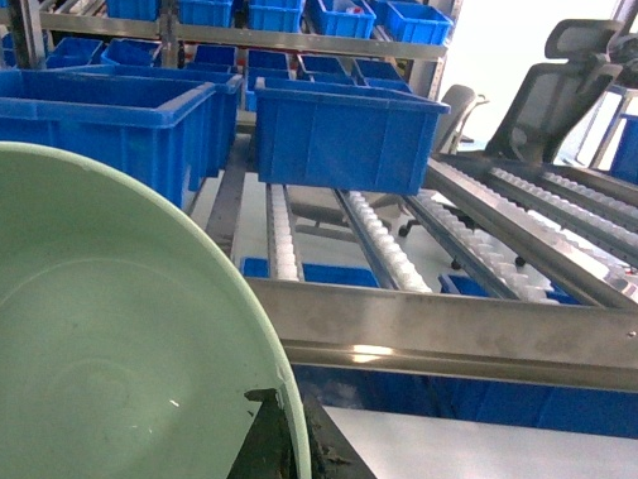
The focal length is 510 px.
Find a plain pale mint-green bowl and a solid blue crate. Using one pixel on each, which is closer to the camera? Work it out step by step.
Plain pale mint-green bowl: at (49, 349), depth ≈ 13.3 cm
Solid blue crate: at (305, 119), depth ≈ 92.3 cm
Compare the depths: 13.3 < 92.3
Closer to the camera: plain pale mint-green bowl
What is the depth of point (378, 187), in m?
1.004
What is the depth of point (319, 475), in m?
0.077
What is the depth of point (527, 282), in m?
0.609
